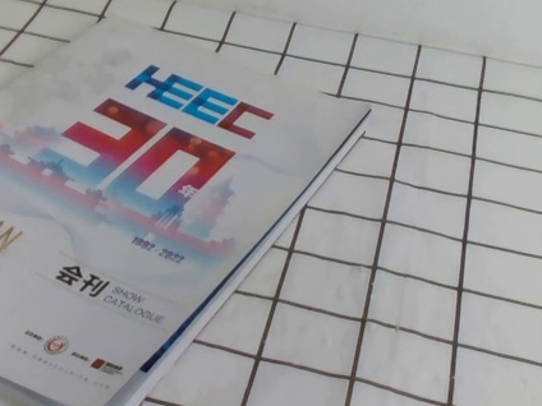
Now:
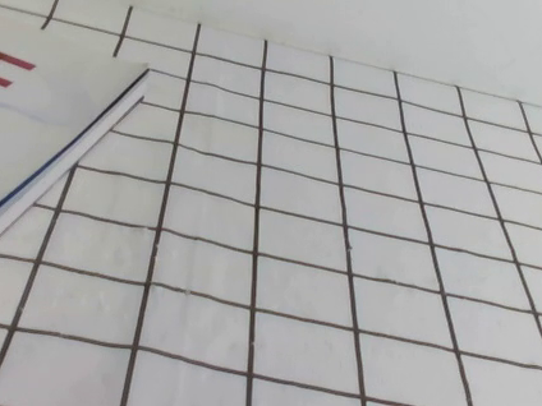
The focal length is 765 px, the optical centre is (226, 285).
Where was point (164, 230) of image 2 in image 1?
[378, 268]
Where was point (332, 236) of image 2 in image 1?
[536, 271]
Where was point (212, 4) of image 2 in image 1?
[433, 27]
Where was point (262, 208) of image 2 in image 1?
[469, 243]
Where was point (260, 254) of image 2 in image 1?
[464, 290]
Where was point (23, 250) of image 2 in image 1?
[264, 289]
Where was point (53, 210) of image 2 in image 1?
[287, 250]
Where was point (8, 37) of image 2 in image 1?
[251, 88]
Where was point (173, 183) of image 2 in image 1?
[388, 221]
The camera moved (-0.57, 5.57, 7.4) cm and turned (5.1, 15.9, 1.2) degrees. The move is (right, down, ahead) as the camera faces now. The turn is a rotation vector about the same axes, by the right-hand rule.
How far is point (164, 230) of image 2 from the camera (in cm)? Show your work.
Match in image 1: (378, 268)
Lens distortion: small
Corrected for the turn = (378, 268) rotated by (-5.1, -15.9, -1.2) degrees = (164, 335)
Parallax in y = 335 - 230 = 105 px
Pixels from centre = 335 - 285 = 50 px
Depth = (focal length × move down - pixels from centre × move ahead) / parallax = (765 × 5.57 - 50 × 7.4) / 105 = (4261.05 - 370) / 105 = 3891.05 / 105 = 37.1 cm
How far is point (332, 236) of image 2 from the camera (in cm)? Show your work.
Match in image 1: (536, 271)
Lens distortion: small
Corrected for the turn = (536, 271) rotated by (-5.1, -15.9, -1.2) degrees = (309, 334)
Parallax in y = 334 - 236 = 98 px
Pixels from centre = 334 - 285 = 49 px
Depth = (focal length × move down - pixels from centre × move ahead) / parallax = (765 × 5.57 - 49 × 7.4) / 98 = (4261.05 - 362.6) / 98 = 3898.45 / 98 = 39.8 cm
